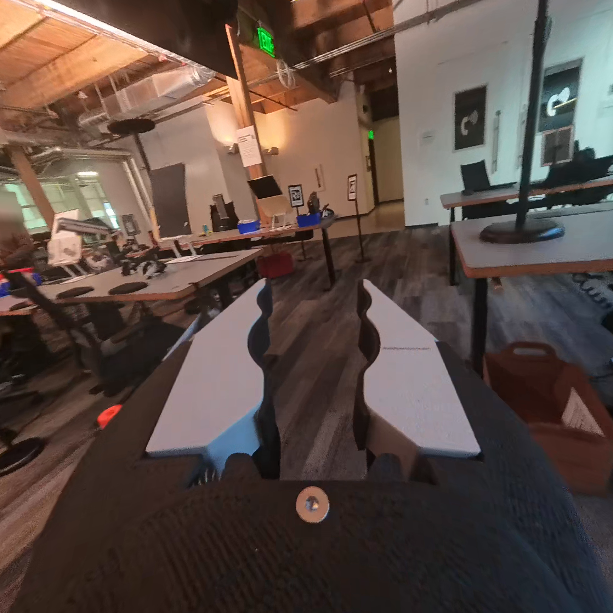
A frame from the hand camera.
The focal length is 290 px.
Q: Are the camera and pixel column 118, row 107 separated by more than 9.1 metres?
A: no
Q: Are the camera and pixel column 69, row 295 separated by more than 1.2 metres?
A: yes
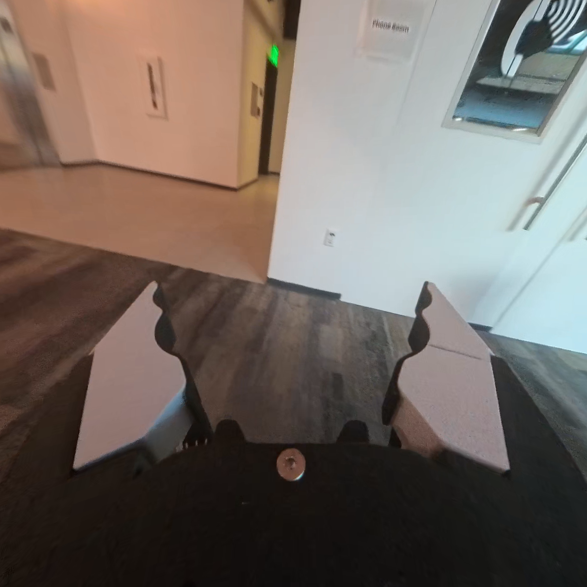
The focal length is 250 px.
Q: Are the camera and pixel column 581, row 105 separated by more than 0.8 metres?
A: yes
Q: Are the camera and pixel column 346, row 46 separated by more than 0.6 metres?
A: yes
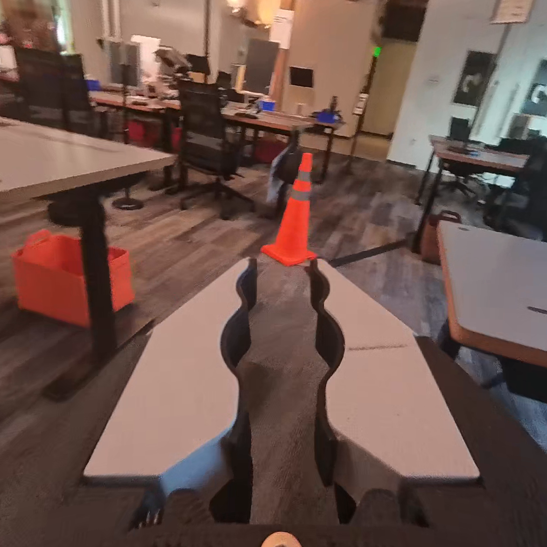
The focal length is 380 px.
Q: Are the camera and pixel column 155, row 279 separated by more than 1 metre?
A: yes
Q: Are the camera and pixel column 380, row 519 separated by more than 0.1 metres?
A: no
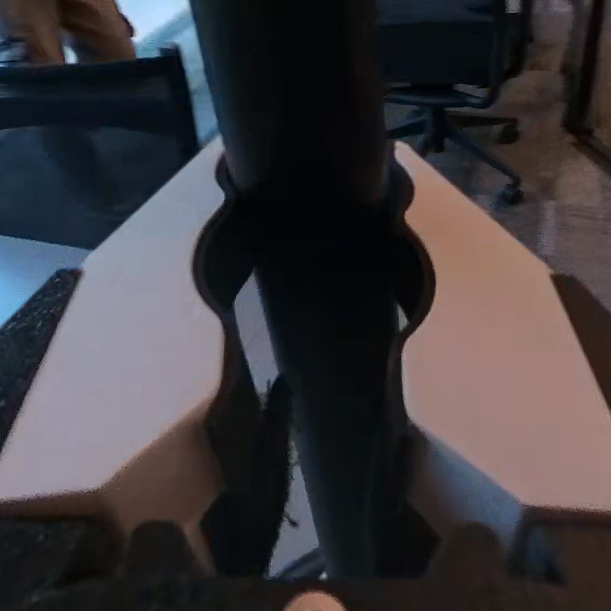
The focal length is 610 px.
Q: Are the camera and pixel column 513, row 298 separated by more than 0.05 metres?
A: yes
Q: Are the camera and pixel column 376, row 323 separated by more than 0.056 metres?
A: yes
